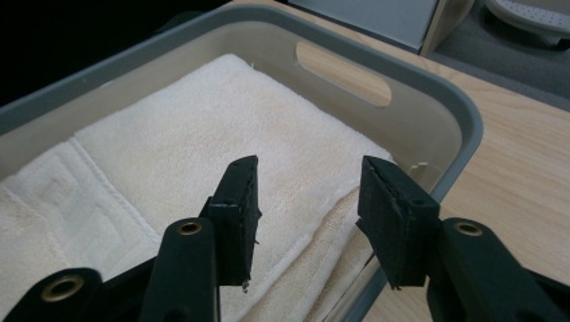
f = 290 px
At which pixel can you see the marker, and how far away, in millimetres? There isn't a marker in this view.
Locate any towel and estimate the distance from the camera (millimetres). (202,126), 172 mm
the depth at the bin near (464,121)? About 145 mm.
